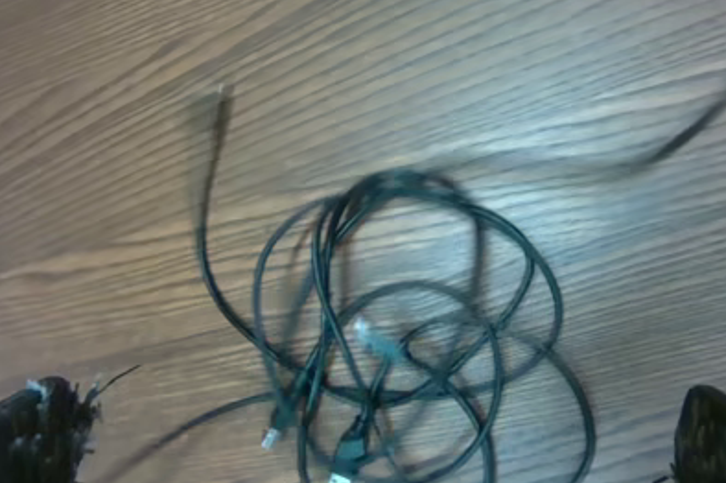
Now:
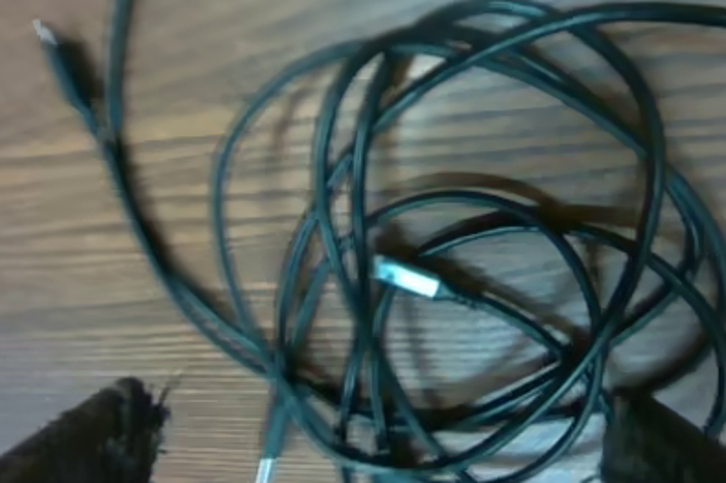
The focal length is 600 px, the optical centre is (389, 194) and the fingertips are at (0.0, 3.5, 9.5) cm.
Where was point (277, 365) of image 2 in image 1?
[274, 368]
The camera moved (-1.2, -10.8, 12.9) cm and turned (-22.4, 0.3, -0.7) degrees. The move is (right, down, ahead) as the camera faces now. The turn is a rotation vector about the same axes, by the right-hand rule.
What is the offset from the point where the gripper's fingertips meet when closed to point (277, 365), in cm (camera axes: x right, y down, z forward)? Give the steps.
In image 1: (274, 368)
Lens distortion: small
With the camera's turn undone = (274, 368) rotated by (22.4, -0.3, 0.7) degrees = (274, 127)
Parallax in y = 127 - 365 = -238 px
Pixels from centre = 127 - 194 = -67 px
Depth = (focal length * move down - pixels from centre * move ahead) / parallax = (600 * (-10.8) - (-67) * 12.9) / (-238) = (-6480 - (-864.3)) / (-238) = -5615.7 / (-238) = 23.6 cm
Right of the camera = (x - centre x) * depth / focal length = (277 - 389) * 23.6 / 600 = -4.4 cm
Down from the camera = (y - centre y) * depth / focal length = (365 - 194) * 23.6 / 600 = 6.7 cm
Offset = (right, down, depth) - fingertips = (-4.4, 6.7, 23.6) - (0.0, 3.5, 9.5) = (-4.4, 3.2, 14.1) cm
If I closed now, would that point be between the fingertips? no
